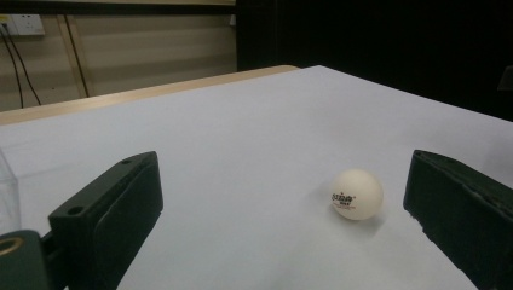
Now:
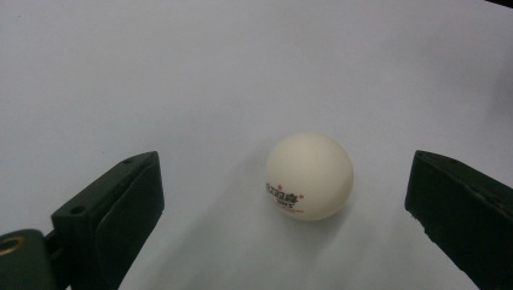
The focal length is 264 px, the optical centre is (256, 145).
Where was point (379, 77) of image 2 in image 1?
[397, 155]
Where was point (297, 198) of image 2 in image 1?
[352, 198]
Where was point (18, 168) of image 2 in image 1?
[184, 180]
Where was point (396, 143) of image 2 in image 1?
hidden
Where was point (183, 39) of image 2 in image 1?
[265, 123]
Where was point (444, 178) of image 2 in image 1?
on the gripper
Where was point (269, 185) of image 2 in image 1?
[334, 194]
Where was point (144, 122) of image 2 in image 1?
[249, 165]
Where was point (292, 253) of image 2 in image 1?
[347, 240]
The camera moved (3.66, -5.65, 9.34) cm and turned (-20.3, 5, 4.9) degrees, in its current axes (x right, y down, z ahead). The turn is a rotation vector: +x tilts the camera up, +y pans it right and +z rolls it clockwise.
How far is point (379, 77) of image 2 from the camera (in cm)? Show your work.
In image 1: (397, 155)
Lens distortion: small
With the camera's turn undone = (397, 155) rotated by (20.3, -5, -4.9) degrees = (372, 49)
Parallax in y = 49 - 77 = -28 px
Pixels from centre = 49 - 145 = -96 px
Depth = (focal length · move down - pixels from centre · move ahead) / parallax = (264 · (-5.65) - (-96) · 9.34) / (-28) = (-1491.6 - (-896.64)) / (-28) = -594.96 / (-28) = 21.2 cm
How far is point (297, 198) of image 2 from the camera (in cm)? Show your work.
In image 1: (352, 198)
Lens distortion: small
With the camera's turn undone = (352, 198) rotated by (20.3, -5, -4.9) degrees = (326, 96)
Parallax in y = 96 - 198 = -102 px
Pixels from centre = 96 - 145 = -49 px
Depth = (focal length · move down - pixels from centre · move ahead) / parallax = (264 · (-5.65) - (-49) · 9.34) / (-102) = (-1491.6 - (-457.66)) / (-102) = -1033.94 / (-102) = 10.1 cm
